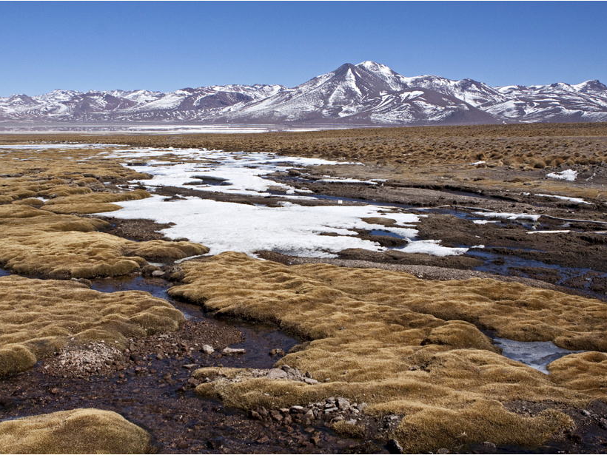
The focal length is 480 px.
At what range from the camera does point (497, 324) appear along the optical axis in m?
16.1

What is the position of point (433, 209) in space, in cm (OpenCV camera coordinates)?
(985, -140, 3619)

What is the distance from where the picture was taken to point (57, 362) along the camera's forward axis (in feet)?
43.6

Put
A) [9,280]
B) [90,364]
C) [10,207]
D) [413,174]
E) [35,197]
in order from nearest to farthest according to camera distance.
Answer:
[90,364] < [9,280] < [10,207] < [35,197] < [413,174]

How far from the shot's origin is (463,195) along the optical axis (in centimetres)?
4125

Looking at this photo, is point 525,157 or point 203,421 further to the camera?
point 525,157

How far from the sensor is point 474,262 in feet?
76.8

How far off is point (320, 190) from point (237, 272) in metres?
25.2

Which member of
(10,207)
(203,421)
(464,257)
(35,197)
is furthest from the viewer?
(35,197)

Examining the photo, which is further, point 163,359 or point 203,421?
point 163,359

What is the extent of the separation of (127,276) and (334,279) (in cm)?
956

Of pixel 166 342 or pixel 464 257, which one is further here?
pixel 464 257

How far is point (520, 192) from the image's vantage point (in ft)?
134

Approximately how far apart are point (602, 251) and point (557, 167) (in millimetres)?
33648

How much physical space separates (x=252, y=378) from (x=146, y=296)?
7.74 metres

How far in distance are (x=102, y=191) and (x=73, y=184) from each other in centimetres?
593

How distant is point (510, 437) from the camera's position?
9922mm

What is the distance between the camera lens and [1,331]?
48.6ft

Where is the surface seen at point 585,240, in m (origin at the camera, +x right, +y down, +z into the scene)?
(15.59, 0.74, 26.34)

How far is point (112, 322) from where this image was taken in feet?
51.2

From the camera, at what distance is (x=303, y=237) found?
2786cm

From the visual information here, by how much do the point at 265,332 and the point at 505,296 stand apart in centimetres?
944

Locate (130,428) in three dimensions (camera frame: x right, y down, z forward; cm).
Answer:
(-363, 423, 1002)
